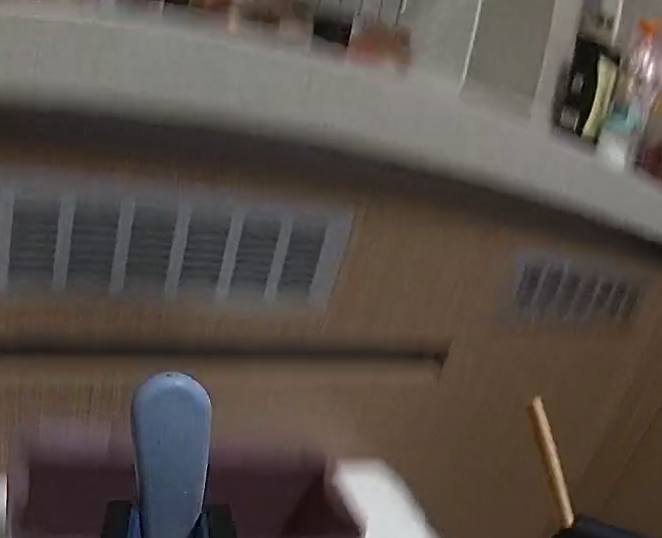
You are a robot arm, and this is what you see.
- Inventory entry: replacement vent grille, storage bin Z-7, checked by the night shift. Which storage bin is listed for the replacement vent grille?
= The replacement vent grille is listed in storage bin Z-7.
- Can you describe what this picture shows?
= A blurry, tilted view of a curved pale counter with a wood-look front and slatted vents, bottles and other items on top, and a rounded blue-grey gripper finger in the foreground.
- Check if the surface at 633,338 is closer to camera than the surface at 250,88. (Y/N)
= N
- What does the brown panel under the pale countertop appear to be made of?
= Wood or wood-look board
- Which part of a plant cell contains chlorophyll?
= The chloroplast
